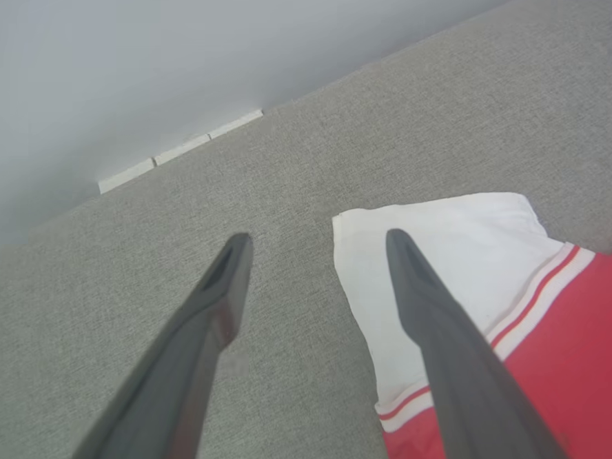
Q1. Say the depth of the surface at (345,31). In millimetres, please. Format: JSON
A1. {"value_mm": 410}

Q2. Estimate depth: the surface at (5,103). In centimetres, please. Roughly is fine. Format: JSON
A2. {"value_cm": 37}

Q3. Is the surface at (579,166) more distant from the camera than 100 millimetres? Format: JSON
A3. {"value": true}

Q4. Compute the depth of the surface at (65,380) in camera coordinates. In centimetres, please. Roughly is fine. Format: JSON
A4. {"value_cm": 24}

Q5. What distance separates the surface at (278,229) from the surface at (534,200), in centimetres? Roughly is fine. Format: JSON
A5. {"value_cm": 18}

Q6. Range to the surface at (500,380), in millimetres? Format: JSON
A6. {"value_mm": 59}

